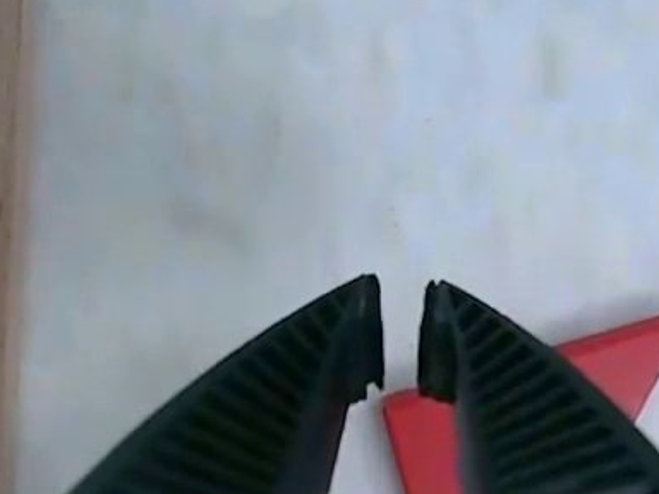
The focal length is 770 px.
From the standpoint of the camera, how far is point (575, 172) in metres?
0.161

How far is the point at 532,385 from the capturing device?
0.324 feet

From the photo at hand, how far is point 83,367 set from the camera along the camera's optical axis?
0.563 ft

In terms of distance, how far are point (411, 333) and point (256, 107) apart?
58 mm

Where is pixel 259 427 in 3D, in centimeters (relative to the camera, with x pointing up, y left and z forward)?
(-2.2, 0.8, 9.7)

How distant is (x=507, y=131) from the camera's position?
0.161 metres

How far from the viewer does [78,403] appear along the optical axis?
0.565 ft

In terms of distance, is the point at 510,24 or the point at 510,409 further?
the point at 510,24

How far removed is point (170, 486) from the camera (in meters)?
0.090

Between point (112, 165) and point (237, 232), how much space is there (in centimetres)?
2.9

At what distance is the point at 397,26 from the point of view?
16.1cm

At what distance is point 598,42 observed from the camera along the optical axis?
159mm

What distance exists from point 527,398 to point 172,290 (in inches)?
3.66

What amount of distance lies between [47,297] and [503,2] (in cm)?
11.4

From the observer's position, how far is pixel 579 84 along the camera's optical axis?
16.0cm

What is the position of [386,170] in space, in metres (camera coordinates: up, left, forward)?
(0.016, -0.012, 0.164)

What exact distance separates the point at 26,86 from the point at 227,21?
0.042 meters

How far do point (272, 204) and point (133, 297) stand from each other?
3.5cm

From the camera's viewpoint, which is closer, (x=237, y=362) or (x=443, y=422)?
(x=237, y=362)

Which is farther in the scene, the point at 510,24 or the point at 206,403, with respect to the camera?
the point at 510,24

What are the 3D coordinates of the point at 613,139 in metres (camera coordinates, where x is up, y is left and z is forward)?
(0.023, -0.061, 0.160)
